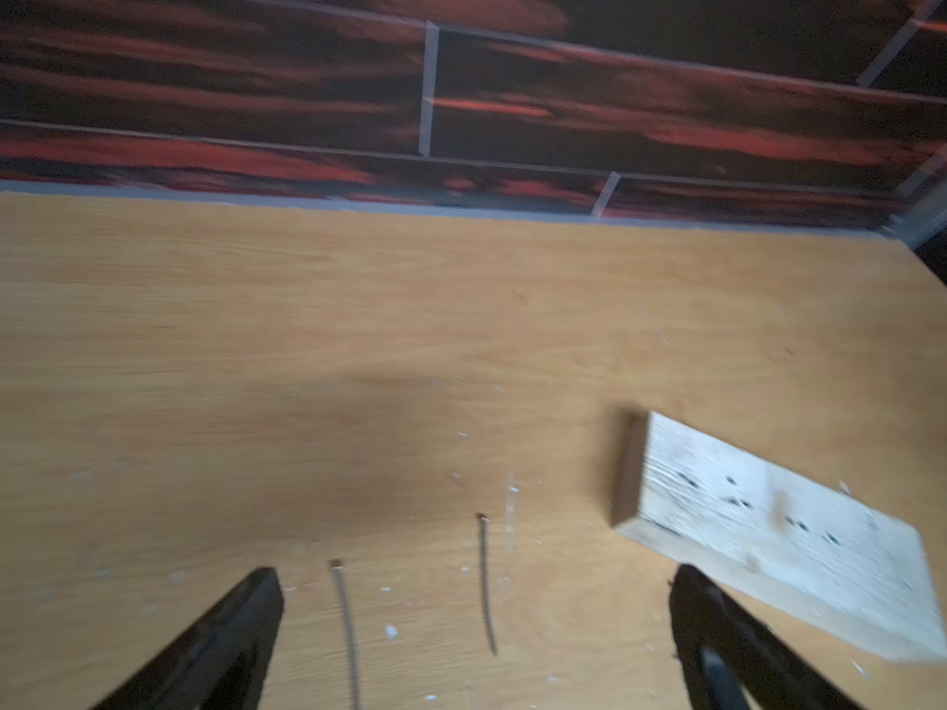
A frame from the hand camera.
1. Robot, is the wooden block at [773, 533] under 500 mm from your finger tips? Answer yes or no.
Yes
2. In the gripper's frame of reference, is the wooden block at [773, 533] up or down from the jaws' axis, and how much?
Down by 124 mm
